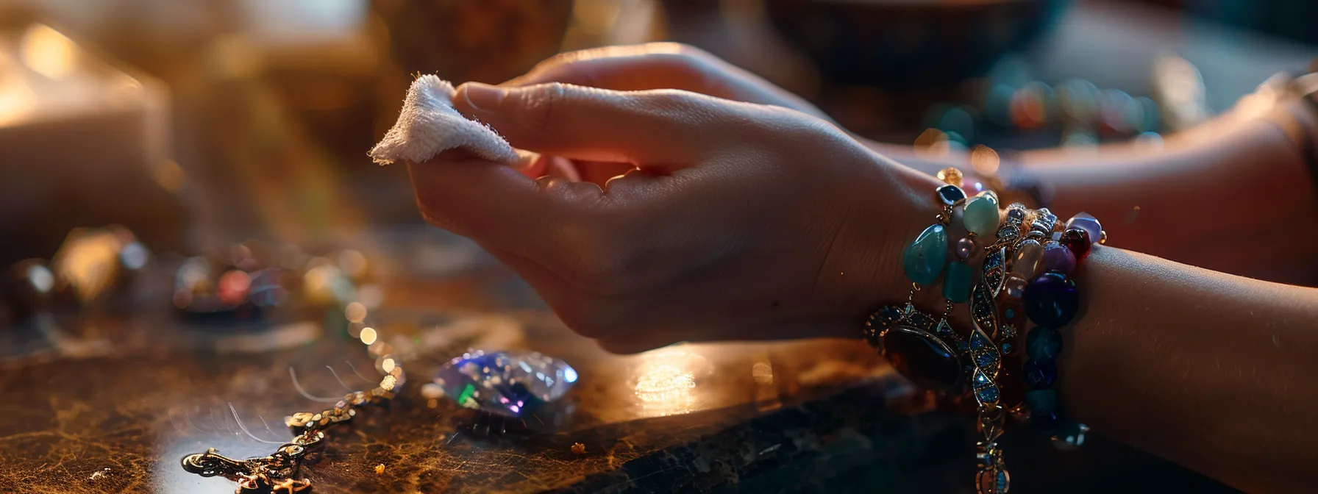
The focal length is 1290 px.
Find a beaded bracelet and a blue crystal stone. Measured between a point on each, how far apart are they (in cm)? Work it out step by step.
Beaded bracelet: pixel (1053, 316), depth ≈ 34.4 cm
Blue crystal stone: pixel (505, 381), depth ≈ 36.9 cm
Difference in the image plane ≈ 15.1 cm
Depth difference = 36.9 − 34.4 = 2.5 cm
Straight-line distance = √(difference in the image plane² + depth difference²) = √(15.1² + 2.5²) = 15.3 cm
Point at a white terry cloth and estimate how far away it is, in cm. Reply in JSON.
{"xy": [437, 128], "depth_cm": 32.8}
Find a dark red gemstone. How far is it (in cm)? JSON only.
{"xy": [921, 359], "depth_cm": 36.7}
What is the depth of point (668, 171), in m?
0.354
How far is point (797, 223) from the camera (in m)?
0.360
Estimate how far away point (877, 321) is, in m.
0.371
